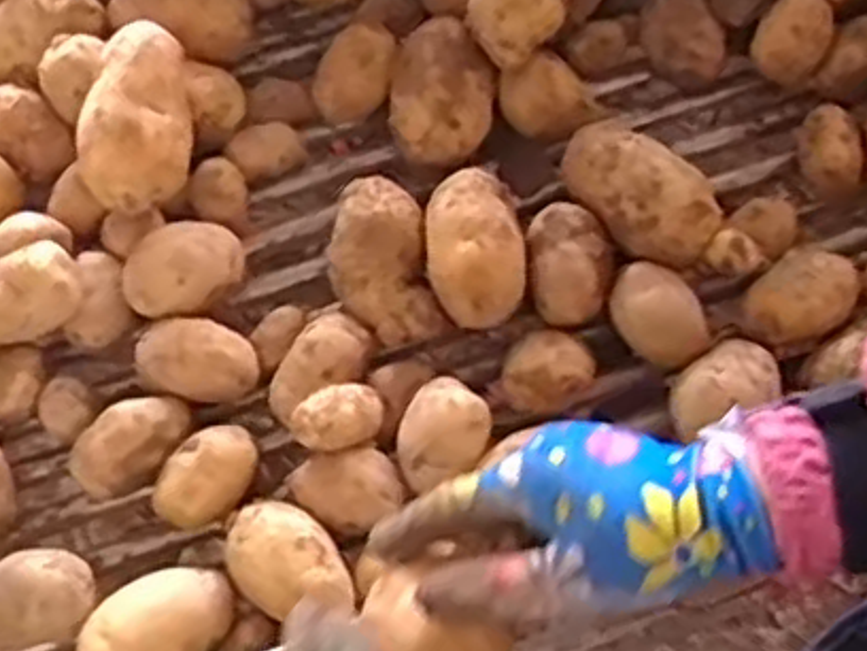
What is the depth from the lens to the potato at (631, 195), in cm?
71.7
